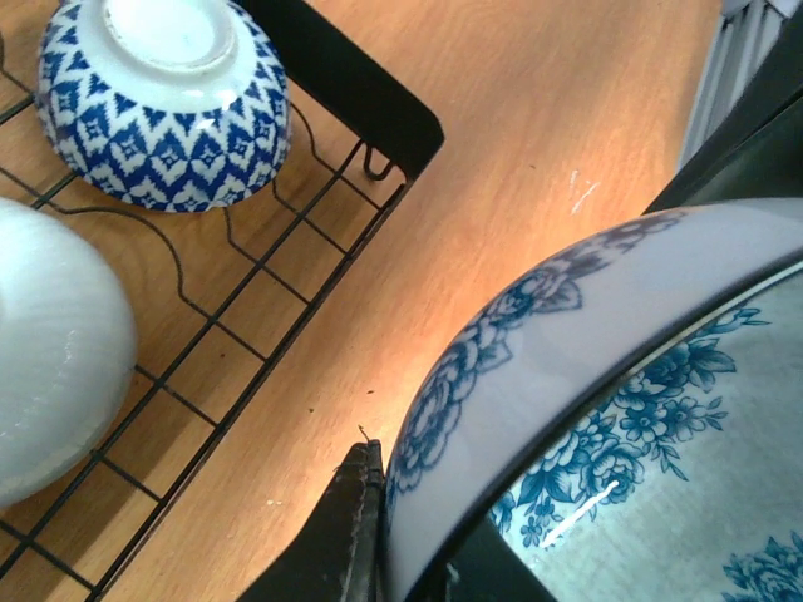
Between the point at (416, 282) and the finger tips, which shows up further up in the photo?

The point at (416, 282)

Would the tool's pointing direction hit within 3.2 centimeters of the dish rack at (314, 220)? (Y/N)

N

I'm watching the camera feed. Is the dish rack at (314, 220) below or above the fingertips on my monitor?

Above

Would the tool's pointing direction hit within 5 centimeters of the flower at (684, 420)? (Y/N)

N

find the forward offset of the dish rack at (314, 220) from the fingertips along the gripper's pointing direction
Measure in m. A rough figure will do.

Roughly 0.20 meters

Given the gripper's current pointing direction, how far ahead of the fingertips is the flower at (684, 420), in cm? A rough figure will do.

Roughly 2 centimeters

